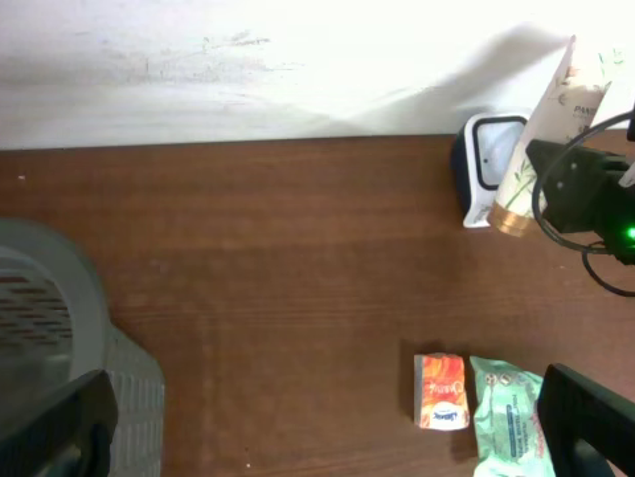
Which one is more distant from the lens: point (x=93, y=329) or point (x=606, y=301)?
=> Probably point (x=606, y=301).
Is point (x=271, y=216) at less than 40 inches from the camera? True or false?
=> true
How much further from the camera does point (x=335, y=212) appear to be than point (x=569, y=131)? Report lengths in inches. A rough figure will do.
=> Estimated 6 inches.
